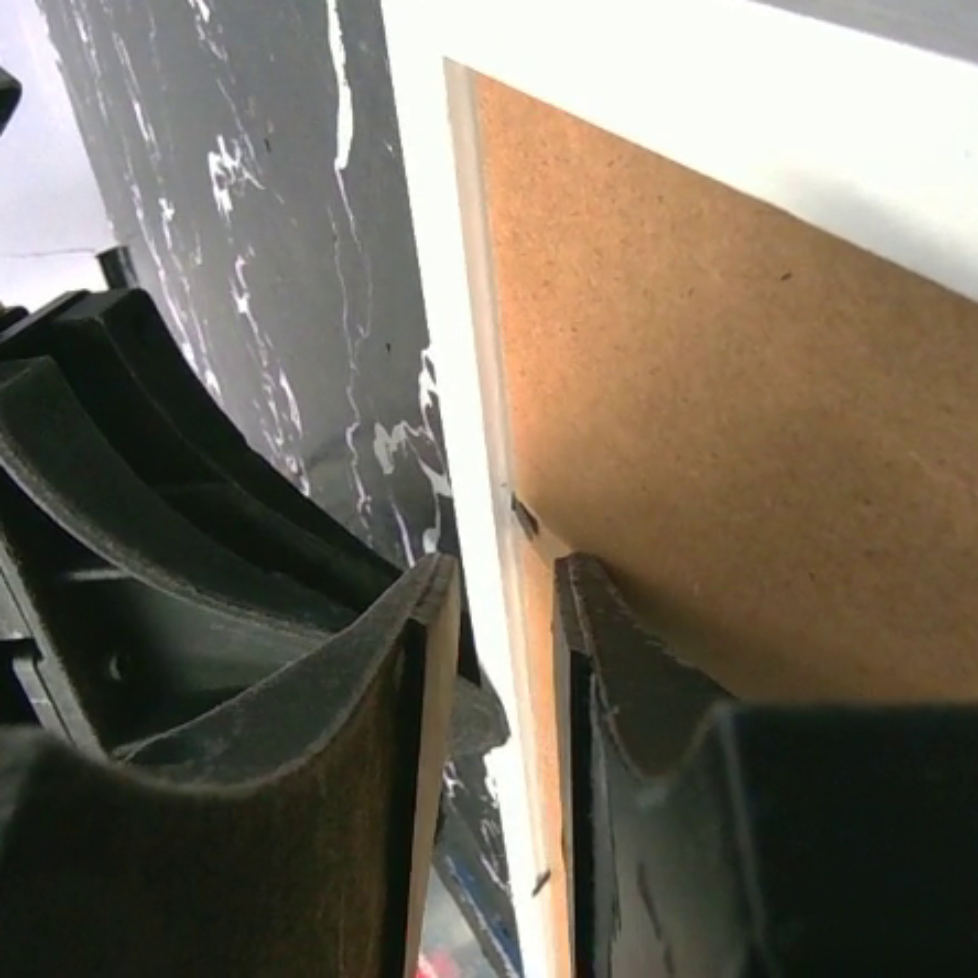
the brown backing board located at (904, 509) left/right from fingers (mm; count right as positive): +40
